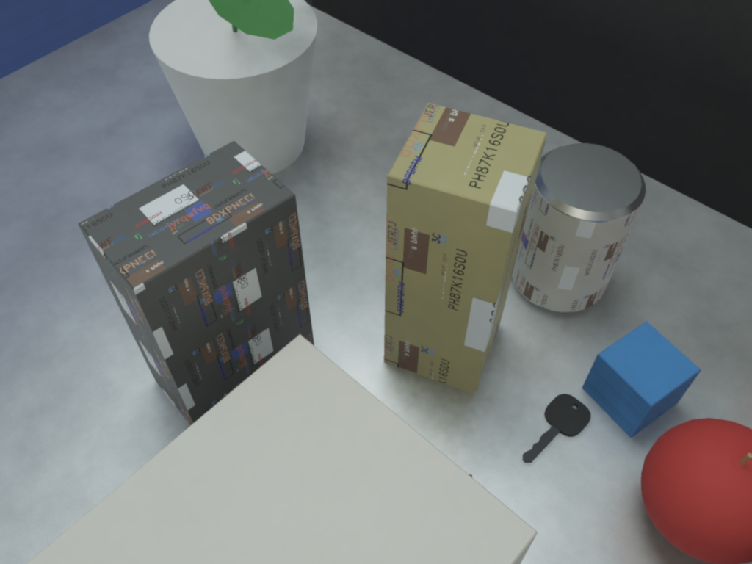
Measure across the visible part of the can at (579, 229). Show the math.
True size: about 12.5 cm
Edges: (559, 311), (600, 145)
Apparent size = sqrt((600 - 559)^2 + (311 - 145)^2) = 171 px
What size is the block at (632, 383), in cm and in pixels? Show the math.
True size: about 6.3 cm
Edges: (605, 411), (672, 344)
Apparent size = sqrt((672 - 605)^2 + (411 - 344)^2) = 95 px
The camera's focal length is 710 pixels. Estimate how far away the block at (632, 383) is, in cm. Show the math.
Depth = focal length * true size / apparent size = 710 * 6.3 / 95 = 47.1 cm
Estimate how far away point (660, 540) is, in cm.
43.6
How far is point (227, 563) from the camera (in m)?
0.340
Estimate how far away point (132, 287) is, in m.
0.346
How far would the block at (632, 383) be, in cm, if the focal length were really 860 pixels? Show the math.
Depth = focal length * true size / apparent size = 860 * 6.3 / 95 = 57.0 cm
